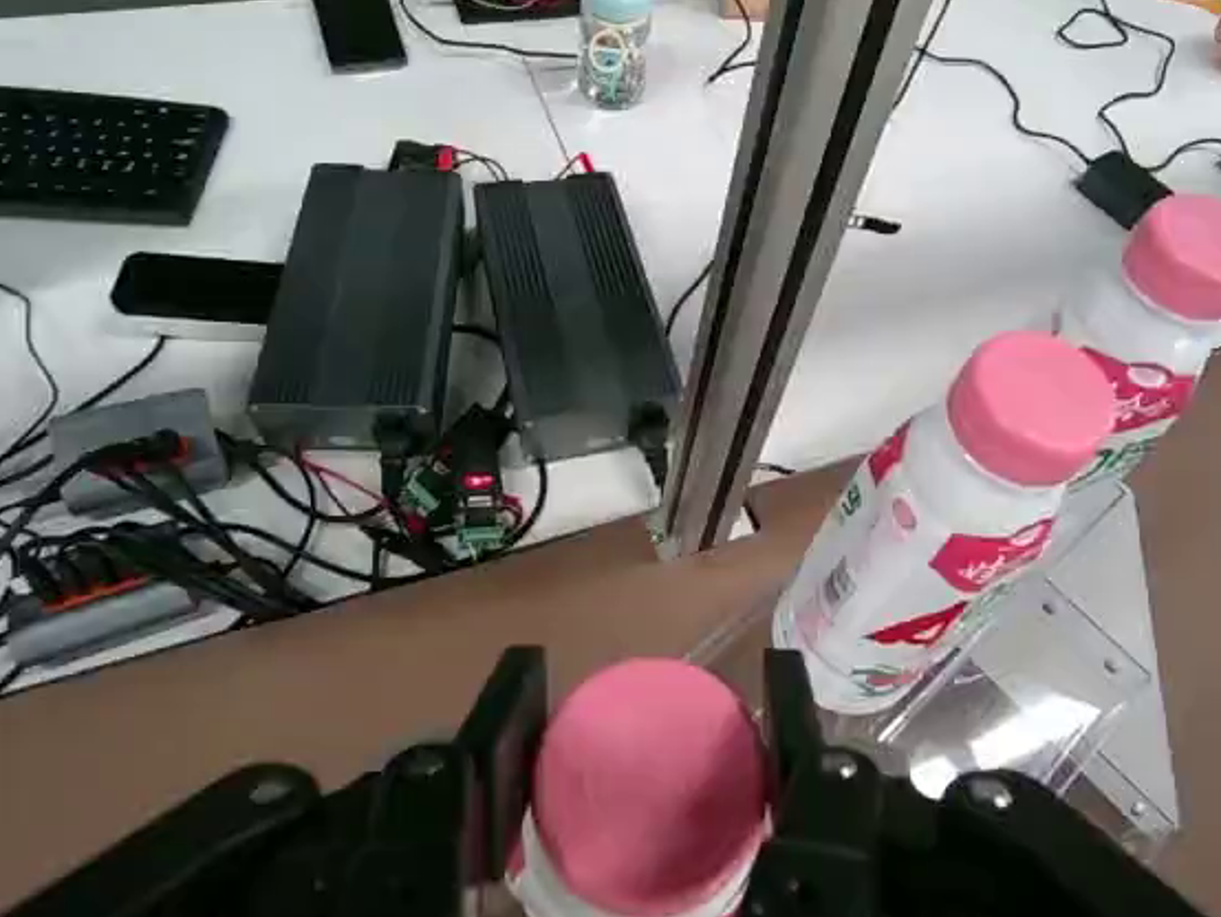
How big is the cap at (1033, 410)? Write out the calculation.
Actual size ≈ 4.0 cm
Edge pixels: (974, 352), (1085, 462)
Apparent size = √((1085 - 974)² + (462 - 352)²) = 156 px
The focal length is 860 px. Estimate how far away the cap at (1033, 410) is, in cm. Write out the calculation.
Distance = focal length · actual size / apparent size = 860 · 4.0 / 156 = 22.1 cm
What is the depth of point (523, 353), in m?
0.628
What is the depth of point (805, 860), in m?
0.082
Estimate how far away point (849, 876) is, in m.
0.080
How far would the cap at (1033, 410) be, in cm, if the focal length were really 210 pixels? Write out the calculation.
Distance = focal length · actual size / apparent size = 210 · 4.0 / 156 = 5.4 cm
